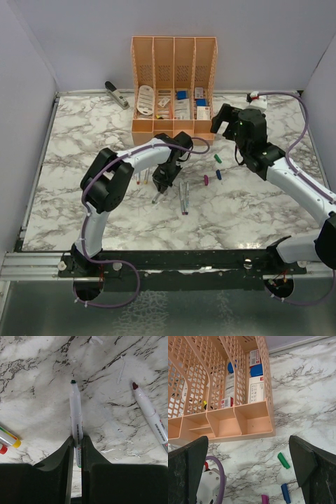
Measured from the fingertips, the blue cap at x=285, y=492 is 23.1 centimeters away.
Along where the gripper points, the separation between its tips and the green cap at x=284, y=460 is 6.0 centimeters.
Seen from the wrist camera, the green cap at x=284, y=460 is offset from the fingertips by 8.0 centimeters right.
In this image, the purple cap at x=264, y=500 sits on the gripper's right.
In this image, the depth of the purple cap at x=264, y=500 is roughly 32.2 centimeters.
